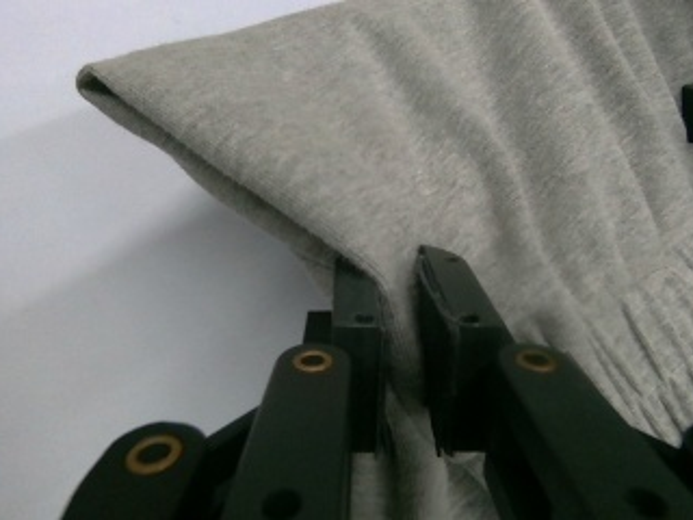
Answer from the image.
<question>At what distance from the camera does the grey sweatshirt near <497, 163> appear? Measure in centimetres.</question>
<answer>13.5 centimeters</answer>
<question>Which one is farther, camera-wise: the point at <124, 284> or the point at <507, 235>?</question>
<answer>the point at <124, 284></answer>
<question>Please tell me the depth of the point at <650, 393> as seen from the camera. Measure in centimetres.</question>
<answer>14.1 centimeters</answer>
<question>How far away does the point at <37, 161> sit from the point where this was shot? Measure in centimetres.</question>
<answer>18.4 centimeters</answer>
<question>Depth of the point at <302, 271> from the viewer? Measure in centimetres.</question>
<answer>18.7 centimeters</answer>
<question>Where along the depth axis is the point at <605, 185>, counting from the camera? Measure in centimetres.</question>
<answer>16.1 centimeters</answer>
